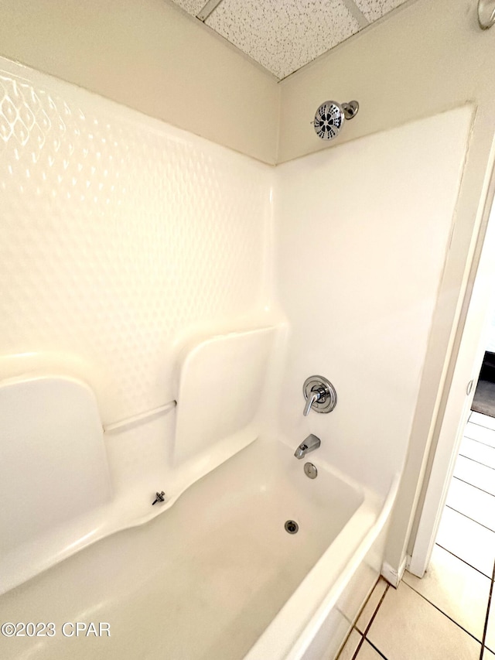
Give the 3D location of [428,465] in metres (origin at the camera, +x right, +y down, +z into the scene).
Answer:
(0.69, 0.52, 0.99)

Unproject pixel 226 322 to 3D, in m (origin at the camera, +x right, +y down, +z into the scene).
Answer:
(-0.10, -0.04, 1.21)

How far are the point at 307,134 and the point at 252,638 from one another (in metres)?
1.93

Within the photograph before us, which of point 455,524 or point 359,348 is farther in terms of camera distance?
point 455,524

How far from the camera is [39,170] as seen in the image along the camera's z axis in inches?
27.2

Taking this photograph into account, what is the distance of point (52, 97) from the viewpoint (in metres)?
0.69

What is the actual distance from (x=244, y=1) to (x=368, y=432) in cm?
152

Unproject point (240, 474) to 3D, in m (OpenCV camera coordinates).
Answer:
(-0.04, 0.75, 1.35)

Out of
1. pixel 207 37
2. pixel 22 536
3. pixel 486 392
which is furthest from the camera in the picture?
pixel 486 392

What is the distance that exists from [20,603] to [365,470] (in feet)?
4.06

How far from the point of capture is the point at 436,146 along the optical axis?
0.79 m

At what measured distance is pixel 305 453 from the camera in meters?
1.20

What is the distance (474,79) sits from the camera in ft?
2.36

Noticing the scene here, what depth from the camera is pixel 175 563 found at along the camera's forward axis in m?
1.07

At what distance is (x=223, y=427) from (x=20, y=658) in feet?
2.95

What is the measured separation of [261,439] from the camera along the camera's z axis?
1.41 meters

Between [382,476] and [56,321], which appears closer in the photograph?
[56,321]

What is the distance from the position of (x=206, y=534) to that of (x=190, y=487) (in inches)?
10.1

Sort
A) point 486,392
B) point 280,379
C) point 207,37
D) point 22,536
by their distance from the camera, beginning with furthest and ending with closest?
point 486,392, point 280,379, point 207,37, point 22,536

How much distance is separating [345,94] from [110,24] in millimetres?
785

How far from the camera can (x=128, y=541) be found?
98 centimetres

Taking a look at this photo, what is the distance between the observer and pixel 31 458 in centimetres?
72
